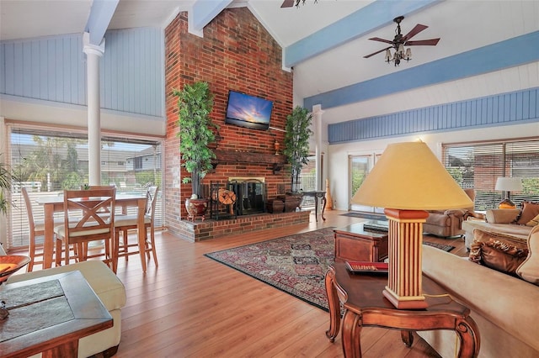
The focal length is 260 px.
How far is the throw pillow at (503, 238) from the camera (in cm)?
151.8
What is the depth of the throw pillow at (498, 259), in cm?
143.3
